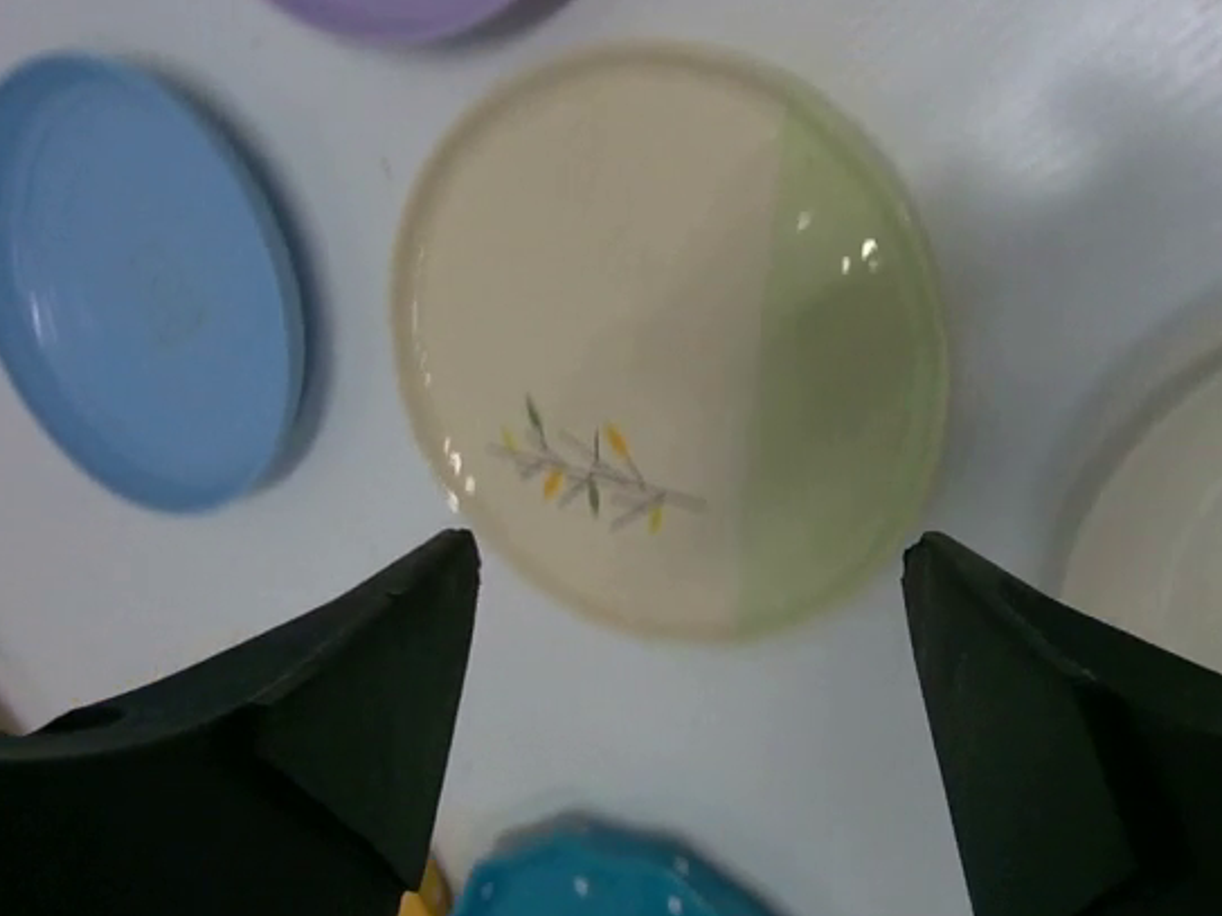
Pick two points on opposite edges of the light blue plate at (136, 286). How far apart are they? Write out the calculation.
Physical span ≈ 19.8 cm
Edges: (48, 57), (219, 502)
Span in the image = √((219 - 48)² + (502 - 57)²) = 477 px
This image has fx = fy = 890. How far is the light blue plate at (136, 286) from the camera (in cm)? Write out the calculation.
Distance from the camera = focal length × physical span / span in the image = 890 × 19.8 / 477 = 36.9 cm
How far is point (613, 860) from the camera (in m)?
0.377
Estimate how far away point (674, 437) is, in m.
0.312
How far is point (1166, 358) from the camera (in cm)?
24.5
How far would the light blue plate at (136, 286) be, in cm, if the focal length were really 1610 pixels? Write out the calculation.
Distance from the camera = focal length × physical span / span in the image = 1610 × 19.8 / 477 = 66.8 cm
